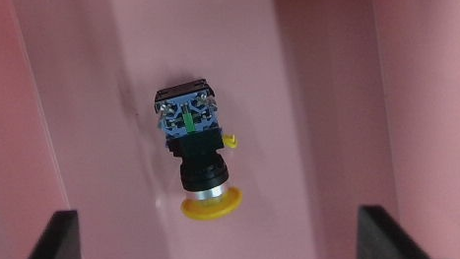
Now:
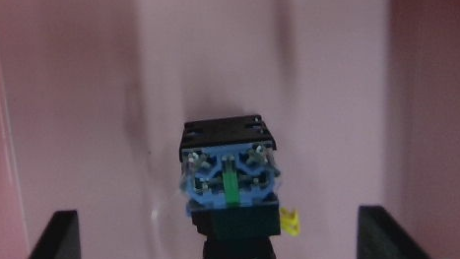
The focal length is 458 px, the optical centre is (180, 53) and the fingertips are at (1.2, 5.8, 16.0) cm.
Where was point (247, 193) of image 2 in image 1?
[199, 124]
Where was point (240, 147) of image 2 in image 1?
[190, 95]
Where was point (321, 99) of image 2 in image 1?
[242, 63]
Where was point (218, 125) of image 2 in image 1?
[177, 88]
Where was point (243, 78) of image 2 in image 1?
[190, 57]
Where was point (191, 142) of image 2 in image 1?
[160, 98]
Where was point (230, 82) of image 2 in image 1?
[183, 60]
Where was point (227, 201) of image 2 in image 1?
[187, 131]
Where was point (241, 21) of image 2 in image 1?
[183, 21]
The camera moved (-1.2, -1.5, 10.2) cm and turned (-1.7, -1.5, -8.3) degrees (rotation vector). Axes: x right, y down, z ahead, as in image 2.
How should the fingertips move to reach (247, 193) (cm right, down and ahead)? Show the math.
In image 1: (199, 124)
Lens distortion: small
Without the rotation = (199, 124) rotated by (1.7, 1.5, 8.3) degrees = (201, 113)
Parallax in y = 113 - 193 = -80 px
Pixels from centre = 113 - 53 = 60 px
Depth = (focal length * move down - pixels from centre * move ahead) / parallax = (458 * (-1.5) - 60 * 10.2) / (-80) = (-687 - 612) / (-80) = -1299 / (-80) = 16.2 cm
Right of the camera = (x - centre x) * depth / focal length = (247 - 180) * 16.2 / 458 = 2.4 cm
Down from the camera = (y - centre y) * depth / focal length = (193 - 53) * 16.2 / 458 = 5.0 cm
Offset = (right, down, depth) - fingertips = (2.4, 5.0, 16.2) - (1.2, 5.8, 16.0) = (1.2, -0.8, 0.2) cm
Between the fingers? yes
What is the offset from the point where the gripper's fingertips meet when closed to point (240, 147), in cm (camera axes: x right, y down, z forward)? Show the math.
In image 1: (190, 95)
Lens distortion: small
Without the rotation = (190, 95) rotated by (1.7, 1.5, 8.3) degrees = (197, 83)
Parallax in y = 83 - 147 = -64 px
Pixels from centre = 83 - 53 = 30 px
Depth = (focal length * move down - pixels from centre * move ahead) / parallax = (458 * (-1.5) - 30 * 10.2) / (-64) = (-687 - 306) / (-64) = -993 / (-64) = 15.5 cm
Right of the camera = (x - centre x) * depth / focal length = (240 - 180) * 15.5 / 458 = 2.0 cm
Down from the camera = (y - centre y) * depth / focal length = (147 - 53) * 15.5 / 458 = 3.2 cm
Offset = (right, down, depth) - fingertips = (2.0, 3.2, 15.5) - (1.2, 5.8, 16.0) = (0.8, -2.6, -0.5) cm
Between the fingers? no
